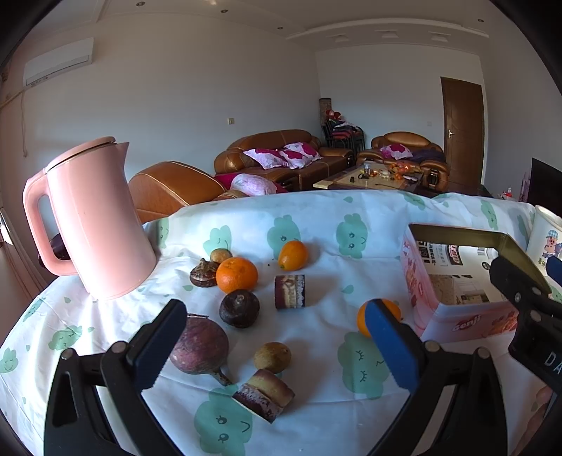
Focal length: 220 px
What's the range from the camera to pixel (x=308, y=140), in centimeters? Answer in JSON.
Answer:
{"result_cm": 334}
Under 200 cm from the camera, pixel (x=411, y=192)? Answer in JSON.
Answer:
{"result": true}
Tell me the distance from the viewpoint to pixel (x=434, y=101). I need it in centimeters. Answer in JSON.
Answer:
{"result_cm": 250}
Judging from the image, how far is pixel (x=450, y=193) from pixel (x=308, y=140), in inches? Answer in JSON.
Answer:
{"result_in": 136}
